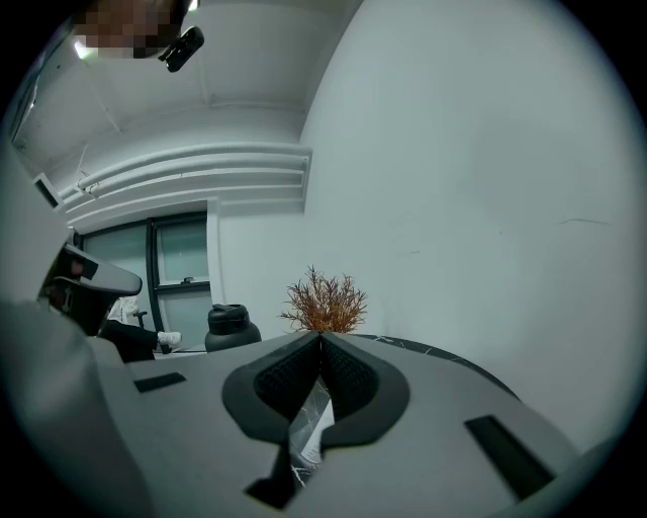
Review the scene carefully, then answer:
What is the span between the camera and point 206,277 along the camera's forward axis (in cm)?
155.8

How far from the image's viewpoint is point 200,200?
4.269 ft

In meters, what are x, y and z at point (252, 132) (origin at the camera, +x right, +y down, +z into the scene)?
(-0.841, -1.489, 1.405)

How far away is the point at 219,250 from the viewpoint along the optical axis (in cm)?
137.5

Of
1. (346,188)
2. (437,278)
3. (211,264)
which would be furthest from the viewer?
(211,264)

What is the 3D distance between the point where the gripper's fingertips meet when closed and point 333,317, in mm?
269

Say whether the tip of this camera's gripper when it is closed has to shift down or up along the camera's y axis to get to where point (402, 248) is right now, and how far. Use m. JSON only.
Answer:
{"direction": "up", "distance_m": 0.085}

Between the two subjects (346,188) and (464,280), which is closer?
(464,280)

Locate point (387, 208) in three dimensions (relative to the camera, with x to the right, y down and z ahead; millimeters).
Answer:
(241, -183, 531)

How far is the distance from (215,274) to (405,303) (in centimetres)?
160.0

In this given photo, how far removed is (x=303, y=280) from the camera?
1.627m

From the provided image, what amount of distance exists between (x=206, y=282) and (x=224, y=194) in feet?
3.331

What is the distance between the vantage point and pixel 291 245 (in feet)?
5.282

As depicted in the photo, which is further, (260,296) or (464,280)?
(260,296)

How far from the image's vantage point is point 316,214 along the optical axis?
49.64 inches

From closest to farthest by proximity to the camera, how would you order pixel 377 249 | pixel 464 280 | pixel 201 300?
pixel 464 280 → pixel 377 249 → pixel 201 300

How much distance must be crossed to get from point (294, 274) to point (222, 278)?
0.746 metres

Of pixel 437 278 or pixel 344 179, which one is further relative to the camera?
pixel 344 179

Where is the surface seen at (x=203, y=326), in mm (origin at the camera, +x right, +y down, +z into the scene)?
(-1466, 841, 1495)

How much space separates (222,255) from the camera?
4.554 feet

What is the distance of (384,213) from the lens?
55.0 centimetres

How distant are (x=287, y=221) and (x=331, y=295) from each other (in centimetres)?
140.4

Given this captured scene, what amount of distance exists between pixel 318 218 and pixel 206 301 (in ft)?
5.350

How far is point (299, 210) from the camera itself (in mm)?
1660

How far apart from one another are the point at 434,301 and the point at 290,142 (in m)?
2.048

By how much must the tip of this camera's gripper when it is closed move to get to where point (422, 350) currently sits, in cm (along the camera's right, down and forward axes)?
(30.7, 22.9, 26.7)

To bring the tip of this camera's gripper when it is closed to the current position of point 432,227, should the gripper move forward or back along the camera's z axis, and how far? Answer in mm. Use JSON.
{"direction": "forward", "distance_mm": 269}
